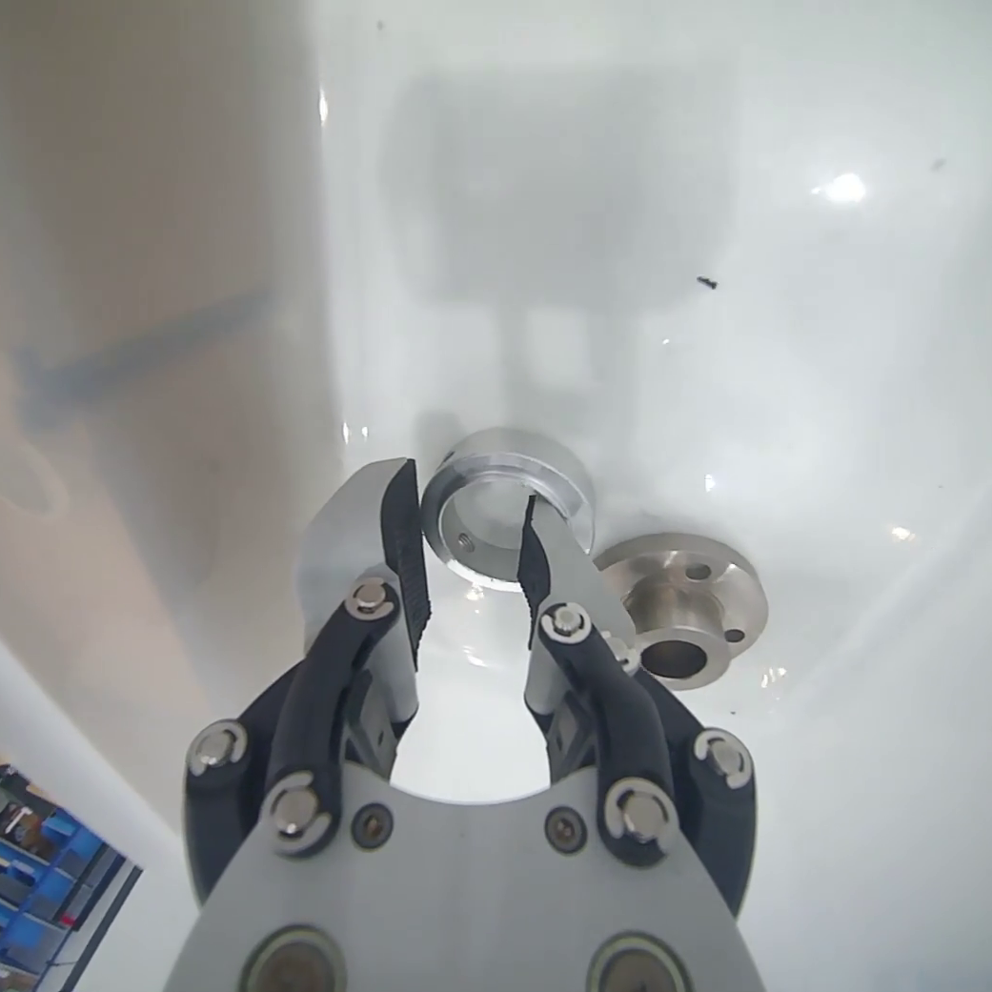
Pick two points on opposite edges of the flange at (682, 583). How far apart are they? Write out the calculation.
True span: about 4.4 cm
Edge pixels: (660, 533), (723, 672)
Span in the image = sqrt((723 - 660)^2 + (672 - 533)^2) = 153 px
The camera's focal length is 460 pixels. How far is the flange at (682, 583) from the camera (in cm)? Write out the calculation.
Distance = focal length * true span / span in the image = 460 * 4.4 / 153 = 13.2 cm
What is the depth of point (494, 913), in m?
0.050
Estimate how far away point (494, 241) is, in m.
0.099
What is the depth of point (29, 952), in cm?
329.4
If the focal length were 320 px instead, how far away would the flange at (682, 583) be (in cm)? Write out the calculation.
Distance = focal length * true span / span in the image = 320 * 4.4 / 153 = 9.2 cm
